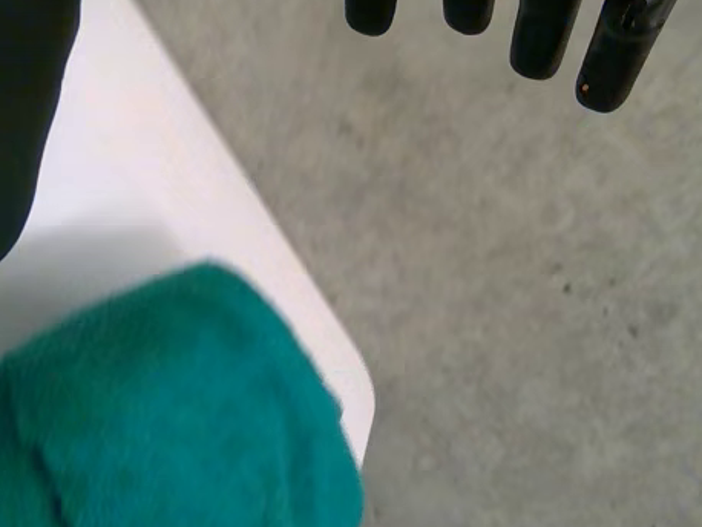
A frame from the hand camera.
[request] Identify the one closer to the camera: the green towel @ (157, 466) or pixel (669, 268).
[reply] the green towel @ (157, 466)
[request] Identify the one closer to the camera: pixel (131, 454) or pixel (449, 65).
[reply] pixel (131, 454)
[request] Identify the one closer to the camera: pixel (647, 365) or pixel (14, 328).
[reply] pixel (14, 328)
